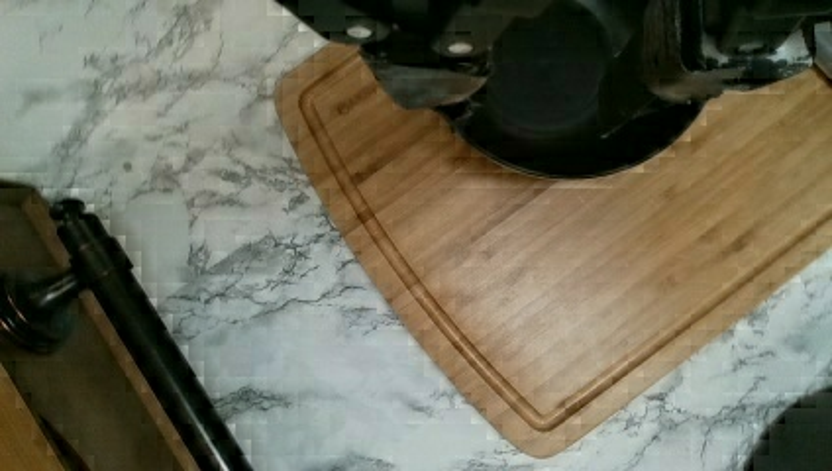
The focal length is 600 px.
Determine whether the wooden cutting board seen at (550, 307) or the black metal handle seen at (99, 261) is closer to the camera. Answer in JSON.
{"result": "black metal handle"}
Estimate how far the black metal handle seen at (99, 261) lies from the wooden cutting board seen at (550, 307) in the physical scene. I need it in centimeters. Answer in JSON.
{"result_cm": 25.7}
